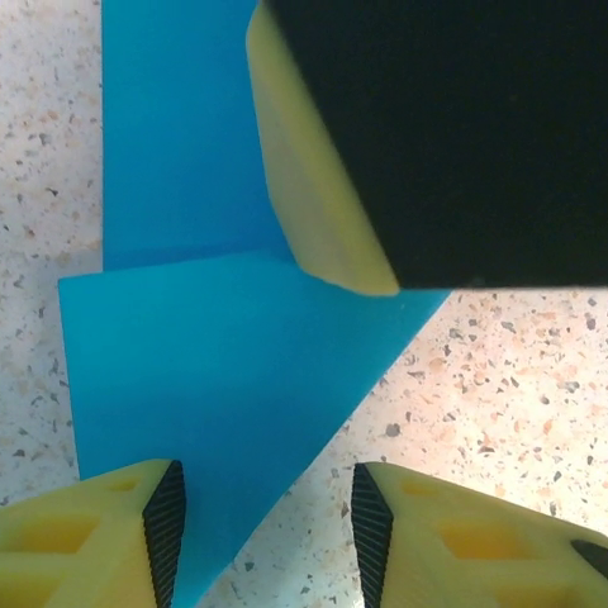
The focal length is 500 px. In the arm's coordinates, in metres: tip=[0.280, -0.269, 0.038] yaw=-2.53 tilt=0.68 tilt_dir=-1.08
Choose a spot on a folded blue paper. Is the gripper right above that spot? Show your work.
Folded blue paper: pixel (212, 367)
Going straight down, the gripper lands at: (259, 469)
Offset right in the picture ~ -0.011 m
Offset up in the picture ~ 0.022 m
Picture right, in the arm's axes = (cos(yaw), sin(yaw)) = (cos(-2.53), sin(-2.53)) = (-0.819, -0.574)
Picture up, in the arm's axes = (-sin(yaw), cos(yaw)) = (0.574, -0.819)
Move = offset right * picture right + offset up * picture up = -0.011 * (-0.819, -0.574) + 0.022 * (0.574, -0.819) = (0.022, -0.012) m
New position = tip + move = (0.280, -0.269) + (0.022, -0.012) = (0.302, -0.281) m
Distance to move = sqrt(0.022**2 + (-0.012)**2) = 0.025 m
Lined up (within 0.02 m)? 0.025 >= 0.02, so no
